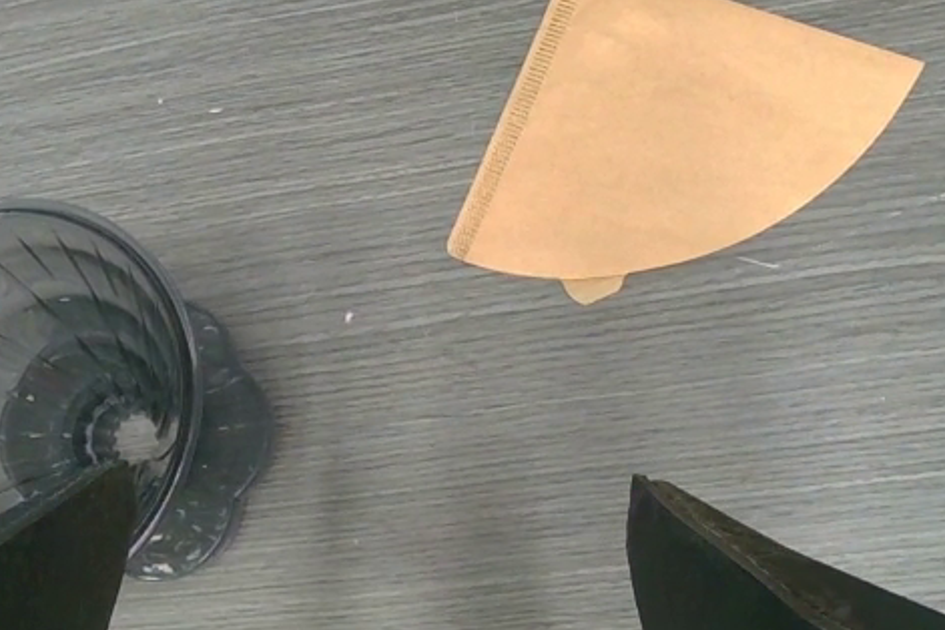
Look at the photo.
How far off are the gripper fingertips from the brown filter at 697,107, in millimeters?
198 mm.
